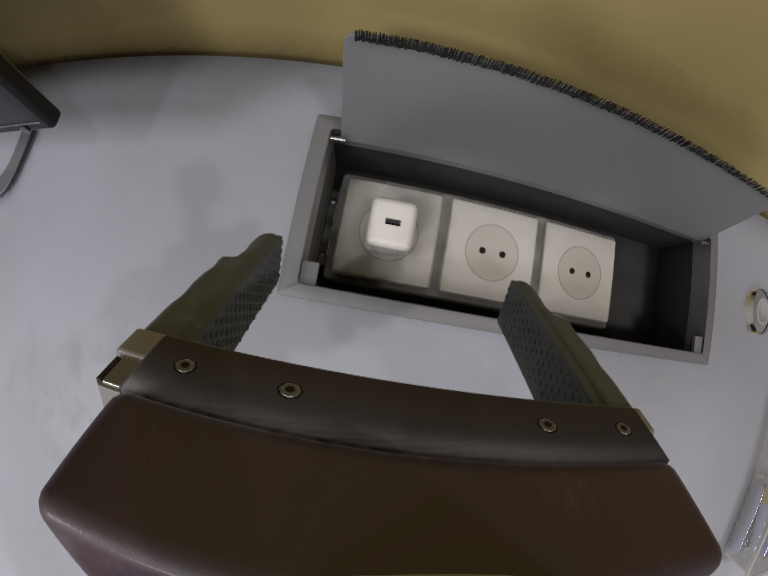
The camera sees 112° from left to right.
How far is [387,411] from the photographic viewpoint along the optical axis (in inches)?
2.66

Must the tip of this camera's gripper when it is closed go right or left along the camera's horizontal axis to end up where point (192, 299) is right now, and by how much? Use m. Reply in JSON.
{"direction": "left", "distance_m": 0.063}

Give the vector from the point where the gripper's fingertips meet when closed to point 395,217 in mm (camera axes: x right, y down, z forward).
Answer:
(3, -49, 107)

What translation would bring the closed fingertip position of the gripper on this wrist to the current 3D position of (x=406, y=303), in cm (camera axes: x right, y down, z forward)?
(1.0, 1.4, 8.2)

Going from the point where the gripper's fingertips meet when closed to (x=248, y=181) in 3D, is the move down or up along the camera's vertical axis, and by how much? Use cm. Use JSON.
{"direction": "up", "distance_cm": 7.3}

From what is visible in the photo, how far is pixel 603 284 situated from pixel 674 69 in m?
0.214

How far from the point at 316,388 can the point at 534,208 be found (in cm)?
34.7

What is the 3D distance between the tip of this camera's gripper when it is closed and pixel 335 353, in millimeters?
100

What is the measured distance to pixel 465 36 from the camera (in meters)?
0.220

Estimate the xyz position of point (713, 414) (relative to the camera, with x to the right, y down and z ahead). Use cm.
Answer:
(33.9, 13.0, 28.8)

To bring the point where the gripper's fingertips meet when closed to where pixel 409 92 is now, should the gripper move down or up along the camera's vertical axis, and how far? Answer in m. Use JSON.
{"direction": "up", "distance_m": 0.115}

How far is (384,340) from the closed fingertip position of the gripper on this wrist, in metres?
0.091

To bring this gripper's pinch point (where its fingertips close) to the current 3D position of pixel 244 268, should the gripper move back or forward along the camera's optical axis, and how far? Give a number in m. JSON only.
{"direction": "back", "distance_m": 0.049}

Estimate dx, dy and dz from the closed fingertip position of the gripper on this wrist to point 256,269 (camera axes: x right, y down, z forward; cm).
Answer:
(-5.3, -0.3, -4.4)

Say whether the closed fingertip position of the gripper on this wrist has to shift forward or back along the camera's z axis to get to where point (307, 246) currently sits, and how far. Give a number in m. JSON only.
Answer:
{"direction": "forward", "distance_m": 0.091}

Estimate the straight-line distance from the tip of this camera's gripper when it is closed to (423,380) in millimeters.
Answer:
109

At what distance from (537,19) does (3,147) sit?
1.596ft

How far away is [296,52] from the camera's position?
266 millimetres

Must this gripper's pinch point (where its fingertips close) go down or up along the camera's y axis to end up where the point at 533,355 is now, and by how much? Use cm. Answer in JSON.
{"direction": "down", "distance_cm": 3.0}

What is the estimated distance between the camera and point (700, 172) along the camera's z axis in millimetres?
212
